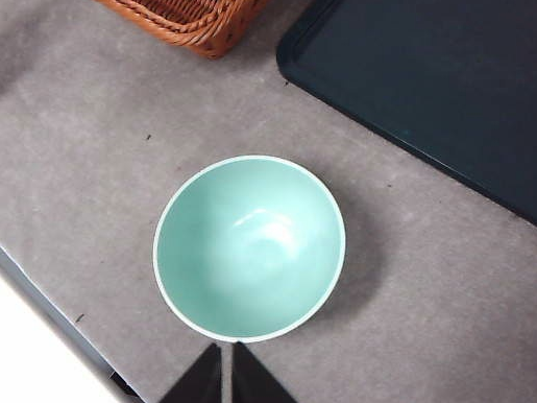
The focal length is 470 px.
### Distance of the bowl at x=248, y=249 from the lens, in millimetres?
Somewhere near 344 mm.

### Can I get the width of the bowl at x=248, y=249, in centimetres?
Roughly 12.5 cm.

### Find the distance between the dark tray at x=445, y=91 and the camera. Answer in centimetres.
I'd say 33.8 cm.

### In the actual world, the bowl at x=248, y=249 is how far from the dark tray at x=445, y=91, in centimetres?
Roughly 18.0 cm in a straight line.

